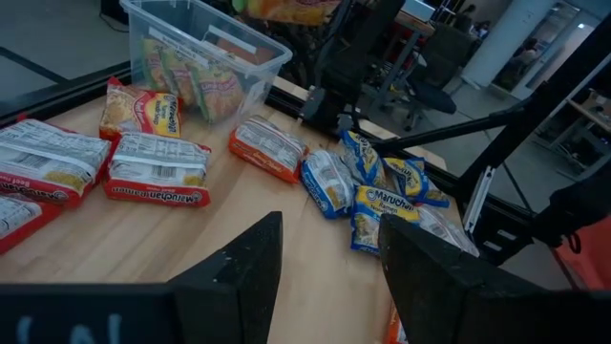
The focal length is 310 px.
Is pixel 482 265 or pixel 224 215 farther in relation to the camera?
pixel 224 215

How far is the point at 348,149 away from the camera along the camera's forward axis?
0.61 meters

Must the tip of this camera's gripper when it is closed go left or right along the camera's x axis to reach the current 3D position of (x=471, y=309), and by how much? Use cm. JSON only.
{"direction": "right", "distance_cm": 2.1}

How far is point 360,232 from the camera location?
0.47m

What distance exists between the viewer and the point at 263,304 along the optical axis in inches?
3.03

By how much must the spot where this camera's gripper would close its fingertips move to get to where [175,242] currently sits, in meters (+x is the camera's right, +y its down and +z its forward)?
(-0.171, 0.062, 0.266)

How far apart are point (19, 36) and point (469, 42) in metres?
3.72

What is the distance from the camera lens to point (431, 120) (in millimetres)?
3667

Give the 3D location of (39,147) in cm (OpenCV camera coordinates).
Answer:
(-31.3, -3.2, 35.7)

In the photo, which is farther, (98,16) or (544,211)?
(98,16)

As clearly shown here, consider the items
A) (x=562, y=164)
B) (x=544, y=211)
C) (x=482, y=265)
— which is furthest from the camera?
(x=562, y=164)

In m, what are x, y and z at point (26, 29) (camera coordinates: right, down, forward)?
(-1.916, -0.995, 2.090)

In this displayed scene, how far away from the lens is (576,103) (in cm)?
455.6

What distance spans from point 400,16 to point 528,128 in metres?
2.01

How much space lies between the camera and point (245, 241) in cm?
8.0

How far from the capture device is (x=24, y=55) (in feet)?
6.14

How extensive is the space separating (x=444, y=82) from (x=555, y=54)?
277.8 centimetres

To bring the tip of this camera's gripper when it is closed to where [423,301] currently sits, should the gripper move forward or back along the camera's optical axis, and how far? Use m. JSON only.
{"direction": "back", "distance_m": 0.034}

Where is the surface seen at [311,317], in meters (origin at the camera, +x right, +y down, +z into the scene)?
(0.005, 0.172, 0.373)

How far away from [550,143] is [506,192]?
8.638 feet

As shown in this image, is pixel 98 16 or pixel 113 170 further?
pixel 98 16

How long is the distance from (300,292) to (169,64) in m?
0.43

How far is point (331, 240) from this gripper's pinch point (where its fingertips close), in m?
0.38

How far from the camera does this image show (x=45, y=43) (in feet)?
6.74

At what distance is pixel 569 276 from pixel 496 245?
2307mm

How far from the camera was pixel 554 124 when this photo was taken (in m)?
4.95

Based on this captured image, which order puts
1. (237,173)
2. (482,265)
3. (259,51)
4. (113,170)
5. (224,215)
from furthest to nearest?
(259,51) > (237,173) > (224,215) > (113,170) > (482,265)
